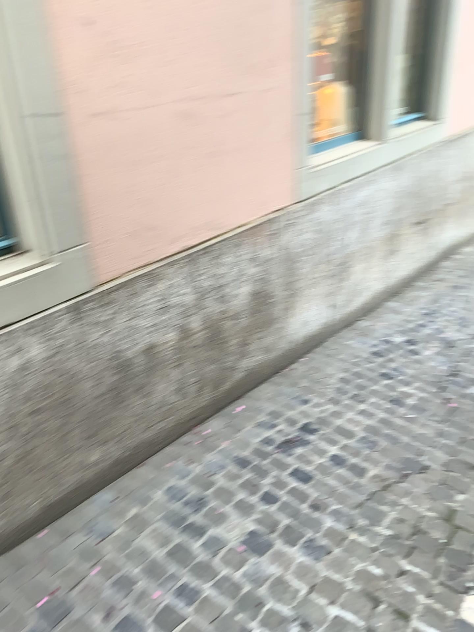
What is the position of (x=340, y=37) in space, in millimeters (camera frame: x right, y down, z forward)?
(654, -1699, 3266)

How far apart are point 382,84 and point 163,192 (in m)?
1.99

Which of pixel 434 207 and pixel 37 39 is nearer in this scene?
pixel 37 39

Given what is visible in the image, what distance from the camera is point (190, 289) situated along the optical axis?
7.77 feet

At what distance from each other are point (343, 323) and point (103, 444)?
212 cm

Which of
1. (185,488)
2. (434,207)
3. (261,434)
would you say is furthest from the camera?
(434,207)

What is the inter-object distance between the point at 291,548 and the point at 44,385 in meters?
1.06

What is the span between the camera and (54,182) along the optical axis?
1.74 m

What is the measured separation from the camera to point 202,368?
2551 mm

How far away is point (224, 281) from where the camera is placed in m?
2.57

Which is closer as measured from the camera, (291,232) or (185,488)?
(185,488)

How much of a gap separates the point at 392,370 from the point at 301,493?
49.0 inches

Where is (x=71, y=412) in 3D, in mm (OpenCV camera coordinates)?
(-613, 385, 1950)

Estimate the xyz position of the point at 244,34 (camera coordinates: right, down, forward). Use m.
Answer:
(0.03, -1.12, 2.14)

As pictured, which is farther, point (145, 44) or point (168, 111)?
point (168, 111)

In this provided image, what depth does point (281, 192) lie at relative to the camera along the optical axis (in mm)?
2711

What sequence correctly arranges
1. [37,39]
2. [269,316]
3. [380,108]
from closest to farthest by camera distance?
[37,39] < [269,316] < [380,108]

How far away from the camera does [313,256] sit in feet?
10.5

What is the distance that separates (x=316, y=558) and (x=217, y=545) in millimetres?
356

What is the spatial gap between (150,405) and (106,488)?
39 centimetres

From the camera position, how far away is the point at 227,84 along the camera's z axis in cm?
223

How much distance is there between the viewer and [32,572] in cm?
178

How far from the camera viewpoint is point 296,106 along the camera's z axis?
2.63m
